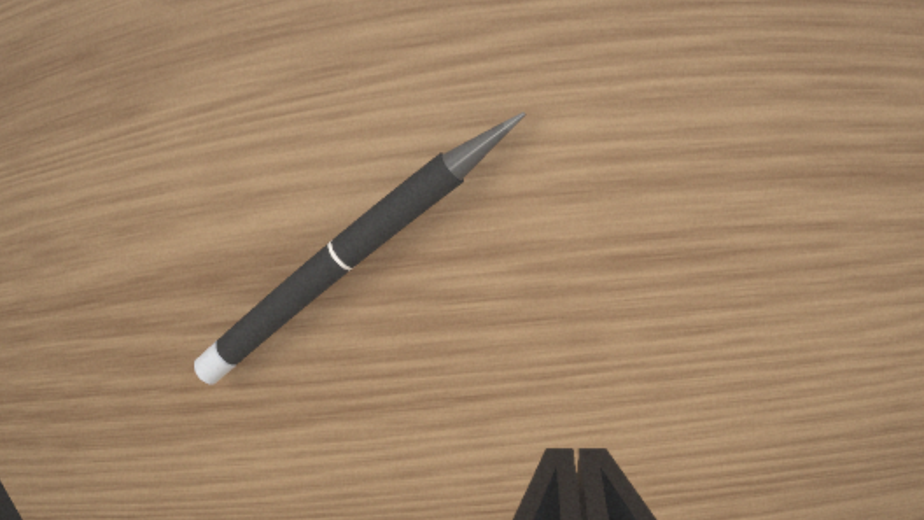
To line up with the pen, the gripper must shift left.
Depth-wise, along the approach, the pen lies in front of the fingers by 8.0 centimeters.
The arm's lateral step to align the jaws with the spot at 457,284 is 2.7 centimeters to the left.
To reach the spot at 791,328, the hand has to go right.
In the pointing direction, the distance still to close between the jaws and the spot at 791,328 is 8.9 centimeters.
